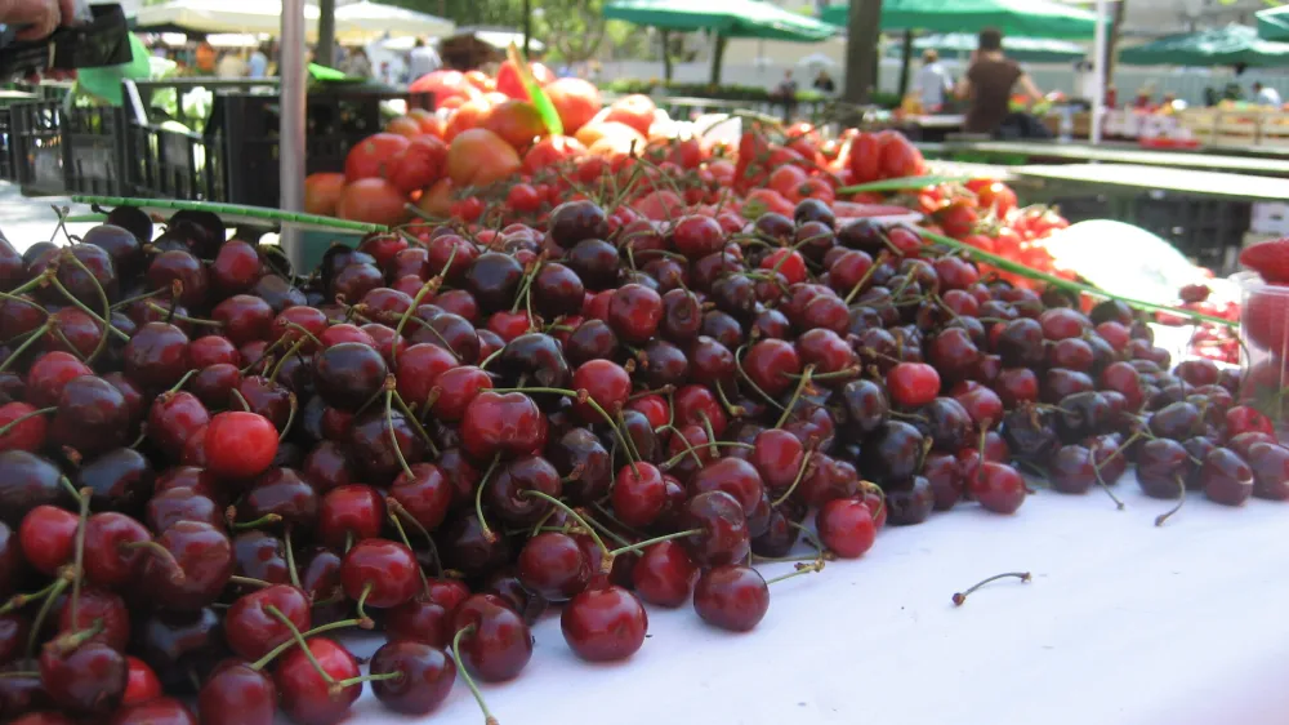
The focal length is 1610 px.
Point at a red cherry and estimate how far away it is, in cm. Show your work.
Pixel: (605, 623)
Opposite edges: (560, 623), (647, 625)
Span in the image = sqrt((647 - 560)^2 + (625 - 623)^2) = 87 px
Actual span ≈ 2.4 cm
Depth = focal length * actual span / span in the image = 1610 * 2.4 / 87 = 44.4 cm
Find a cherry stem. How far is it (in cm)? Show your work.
Pixel: (593, 407)
Opposite edges: (496, 388), (638, 468)
Span in the image = sqrt((638 - 496)^2 + (468 - 388)^2) = 163 px
Actual span ≈ 4.6 cm
Depth = focal length * actual span / span in the image = 1610 * 4.6 / 163 = 45.4 cm
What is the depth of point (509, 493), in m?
0.446
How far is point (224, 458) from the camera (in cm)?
43.4
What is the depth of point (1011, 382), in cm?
56.4
